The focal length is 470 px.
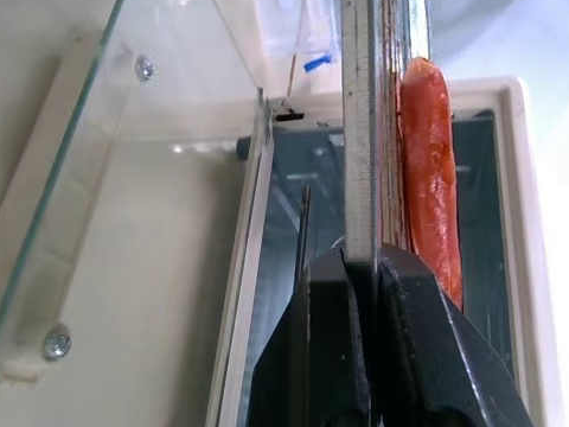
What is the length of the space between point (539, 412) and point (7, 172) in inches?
9.70

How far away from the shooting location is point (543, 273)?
23.8 cm

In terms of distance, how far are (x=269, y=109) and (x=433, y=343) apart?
0.849 ft

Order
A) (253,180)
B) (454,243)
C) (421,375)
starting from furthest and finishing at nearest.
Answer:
(253,180) → (454,243) → (421,375)

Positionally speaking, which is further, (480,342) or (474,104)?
(474,104)

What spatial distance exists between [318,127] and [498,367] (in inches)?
10.32

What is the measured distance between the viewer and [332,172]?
351mm

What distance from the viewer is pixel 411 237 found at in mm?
138

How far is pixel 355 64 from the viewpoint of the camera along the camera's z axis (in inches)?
3.05

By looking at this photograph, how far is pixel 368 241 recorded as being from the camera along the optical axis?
0.08m

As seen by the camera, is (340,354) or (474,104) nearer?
(340,354)

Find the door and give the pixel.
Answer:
[110, 233]

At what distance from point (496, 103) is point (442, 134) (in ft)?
0.58

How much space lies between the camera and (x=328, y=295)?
6.9 centimetres

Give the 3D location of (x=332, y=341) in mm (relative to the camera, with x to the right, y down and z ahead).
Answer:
(6, 17, 62)

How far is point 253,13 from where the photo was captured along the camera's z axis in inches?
17.01

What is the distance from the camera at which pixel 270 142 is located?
1.036 feet

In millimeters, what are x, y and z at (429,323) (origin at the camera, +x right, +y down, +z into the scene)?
(20, 15, 65)
